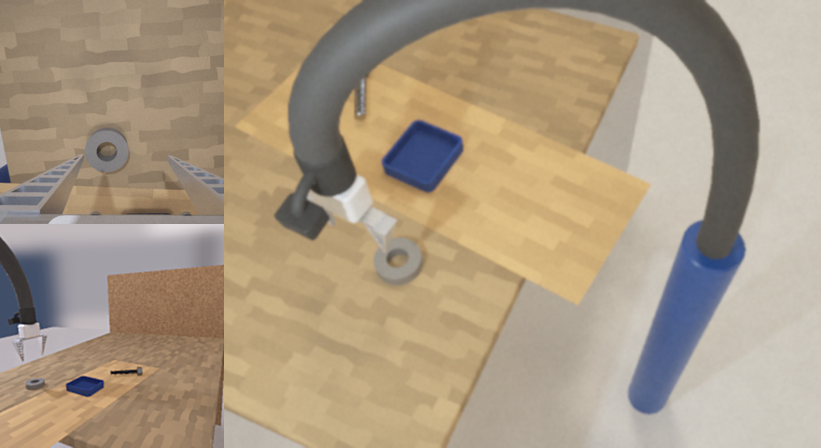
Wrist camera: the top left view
> Based on this photo, what's the distance between pixel 154,80 and pixel 125,134? In cm, please. Round it. Format: JSON
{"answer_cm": 10}
> Based on this photo, what's the distance between pixel 184,29 and pixel 147,181? In cm, please. Round it. Format: JSON
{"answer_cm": 26}
> Based on this photo, what's the distance between pixel 11,125 and pixel 170,83? In cm, please. Round it. Format: JSON
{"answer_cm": 27}
> Quick one: depth of pixel 184,29? In cm, please. Round it. Format: JSON
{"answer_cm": 21}
> Pixel 11,125 is how far from the camera? In cm, please. Round it. Format: JSON
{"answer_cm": 24}
> Compute the depth of pixel 154,80 in camera coordinates. In cm, please. Round it. Format: JSON
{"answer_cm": 22}
> Tell me the distance from the viewpoint to pixel 4,19. In cm, please. Round it. Format: JSON
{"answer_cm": 21}
> Need depth of pixel 147,181 from the camera. In cm, please. Round it. Format: JSON
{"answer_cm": 24}
